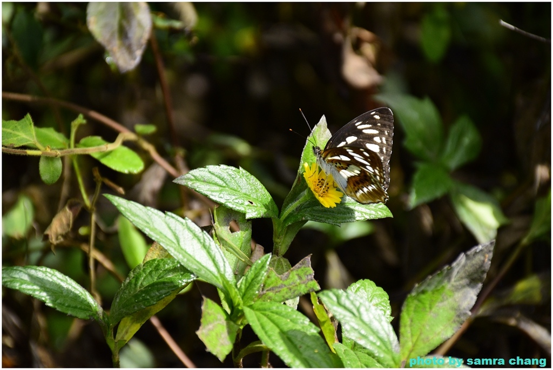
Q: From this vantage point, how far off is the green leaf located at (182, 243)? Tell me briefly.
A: Maybe 352 mm.
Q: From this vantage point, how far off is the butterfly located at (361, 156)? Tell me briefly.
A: Maybe 422 mm.
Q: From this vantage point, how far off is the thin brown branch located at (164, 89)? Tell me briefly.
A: Maybe 557 mm.
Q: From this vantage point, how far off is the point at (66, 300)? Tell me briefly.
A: Maybe 373 mm.
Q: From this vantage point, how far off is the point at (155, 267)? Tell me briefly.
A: Maybe 371 mm.
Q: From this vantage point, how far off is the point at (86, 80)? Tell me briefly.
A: Maybe 701 mm.
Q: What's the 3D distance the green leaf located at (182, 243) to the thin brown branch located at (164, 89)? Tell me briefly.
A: Roughly 232 mm in a straight line.
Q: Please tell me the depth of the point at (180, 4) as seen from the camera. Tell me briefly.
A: It's 589 mm away.
